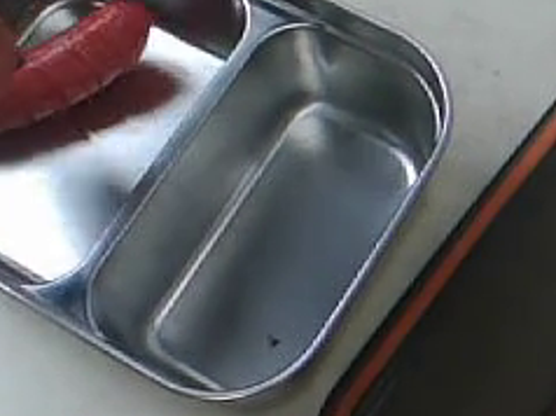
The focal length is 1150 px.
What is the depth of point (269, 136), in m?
0.456
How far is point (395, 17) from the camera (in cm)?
47.9
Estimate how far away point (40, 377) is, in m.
0.440
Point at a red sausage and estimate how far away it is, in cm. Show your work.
Pixel: (92, 54)
Edge pixels: (34, 48), (67, 107)
Span in pixels = √((67 − 34)² + (107 − 48)²) = 68 px
Actual span ≈ 2.7 cm
Depth = focal length × actual span ÷ span in pixels = 1150 × 2.7 ÷ 68 = 45.7 cm
